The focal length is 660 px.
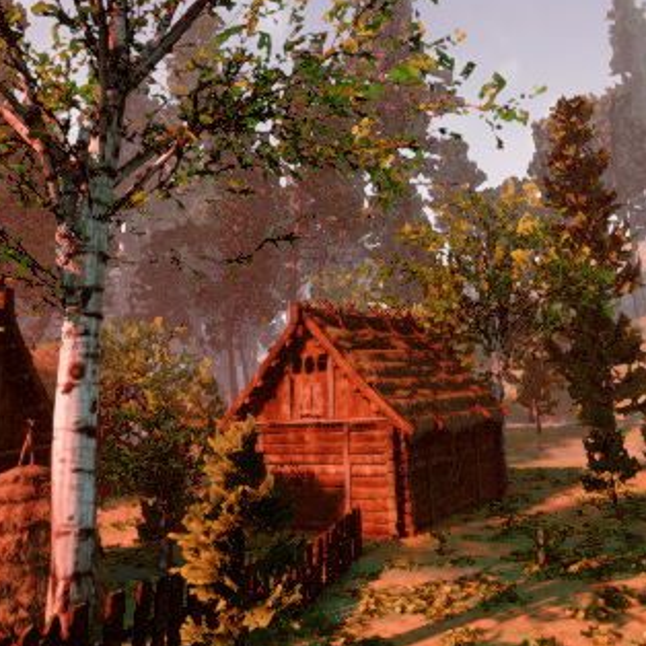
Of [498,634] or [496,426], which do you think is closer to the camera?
[498,634]

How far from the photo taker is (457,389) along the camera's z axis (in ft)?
91.8

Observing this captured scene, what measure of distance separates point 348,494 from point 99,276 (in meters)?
14.7

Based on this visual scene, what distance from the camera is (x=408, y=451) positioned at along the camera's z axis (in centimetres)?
2279

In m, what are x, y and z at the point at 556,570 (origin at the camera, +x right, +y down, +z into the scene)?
(5.88, 6.04, 16.79)

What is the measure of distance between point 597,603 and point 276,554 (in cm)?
806

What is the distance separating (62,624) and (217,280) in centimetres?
7286

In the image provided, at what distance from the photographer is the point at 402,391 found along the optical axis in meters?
24.0

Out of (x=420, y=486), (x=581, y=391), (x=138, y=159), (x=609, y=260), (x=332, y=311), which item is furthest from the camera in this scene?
(x=609, y=260)

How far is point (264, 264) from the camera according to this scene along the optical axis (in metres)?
74.2

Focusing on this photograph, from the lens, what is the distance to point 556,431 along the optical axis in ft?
181

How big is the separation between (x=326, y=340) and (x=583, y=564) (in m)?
11.4

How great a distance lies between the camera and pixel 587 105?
41.3 metres

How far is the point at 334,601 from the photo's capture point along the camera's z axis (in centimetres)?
1663

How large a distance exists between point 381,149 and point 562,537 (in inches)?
555

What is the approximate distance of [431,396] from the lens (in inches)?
1007

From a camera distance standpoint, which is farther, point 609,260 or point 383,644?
point 609,260

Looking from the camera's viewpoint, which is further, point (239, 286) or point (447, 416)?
point (239, 286)

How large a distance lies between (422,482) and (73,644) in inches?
609

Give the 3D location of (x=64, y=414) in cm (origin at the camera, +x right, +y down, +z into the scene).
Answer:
(-385, 129, 1114)

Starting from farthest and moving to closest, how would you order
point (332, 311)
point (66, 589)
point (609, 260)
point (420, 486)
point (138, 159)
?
point (609, 260) > point (332, 311) > point (420, 486) > point (138, 159) > point (66, 589)

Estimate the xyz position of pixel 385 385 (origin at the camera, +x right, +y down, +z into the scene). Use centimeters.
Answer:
(238, 212, 2410)

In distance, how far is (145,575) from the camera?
2137 centimetres
